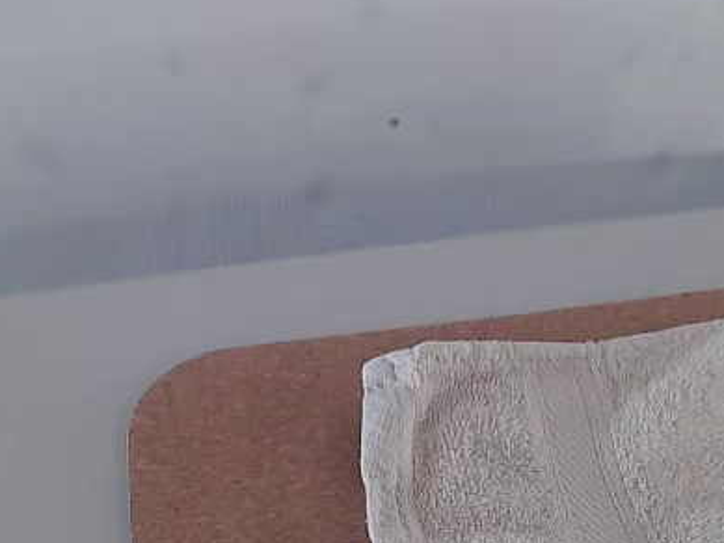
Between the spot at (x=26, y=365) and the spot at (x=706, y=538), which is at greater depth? spot at (x=26, y=365)
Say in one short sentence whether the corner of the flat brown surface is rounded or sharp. The visible corner of the brown surface is rounded.
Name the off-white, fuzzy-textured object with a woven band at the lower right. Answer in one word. Towel
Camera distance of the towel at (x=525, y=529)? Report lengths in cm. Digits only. 32.2
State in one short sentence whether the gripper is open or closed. The gripper can't be seen in this photo, so it's not possible to tell.
